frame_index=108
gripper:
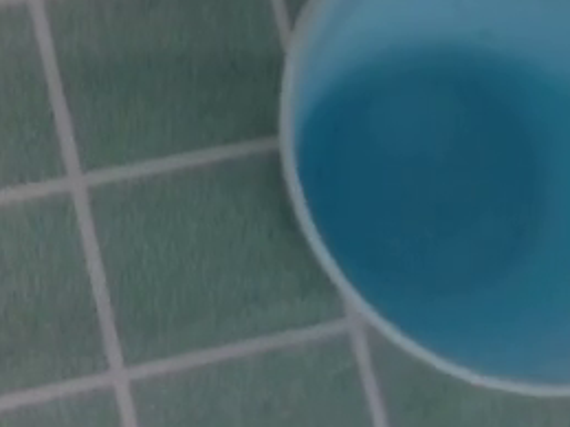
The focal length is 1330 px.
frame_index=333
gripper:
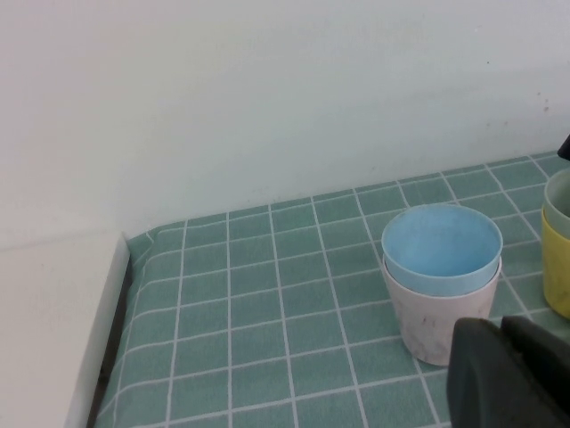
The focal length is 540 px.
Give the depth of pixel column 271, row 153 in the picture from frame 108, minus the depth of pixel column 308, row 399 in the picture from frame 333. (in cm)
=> -12.3cm
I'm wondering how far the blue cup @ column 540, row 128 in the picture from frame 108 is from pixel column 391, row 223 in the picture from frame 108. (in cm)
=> 4.0cm
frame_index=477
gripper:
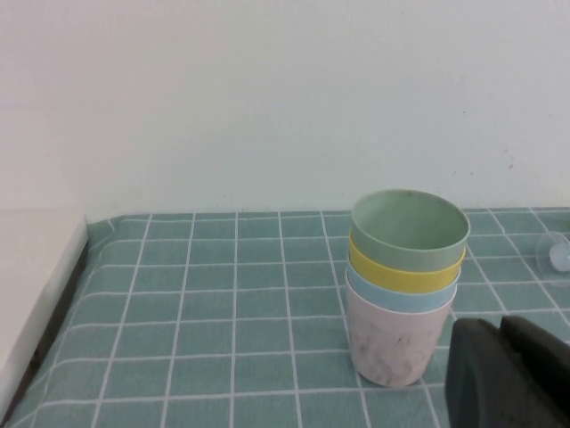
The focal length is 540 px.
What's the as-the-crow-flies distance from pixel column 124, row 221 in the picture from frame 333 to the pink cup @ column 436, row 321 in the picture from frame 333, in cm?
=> 41.8cm
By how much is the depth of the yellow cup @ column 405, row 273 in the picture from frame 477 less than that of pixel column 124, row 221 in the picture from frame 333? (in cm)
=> 31.0cm
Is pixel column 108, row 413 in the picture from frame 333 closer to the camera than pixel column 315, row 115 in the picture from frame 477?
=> yes
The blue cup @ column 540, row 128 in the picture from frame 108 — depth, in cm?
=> 29.5cm
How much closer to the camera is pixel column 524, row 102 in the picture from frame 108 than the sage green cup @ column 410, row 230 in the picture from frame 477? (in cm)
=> 11.9cm
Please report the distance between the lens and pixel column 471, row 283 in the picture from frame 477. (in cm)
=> 54.5cm
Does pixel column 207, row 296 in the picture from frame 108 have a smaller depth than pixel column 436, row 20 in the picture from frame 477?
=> yes
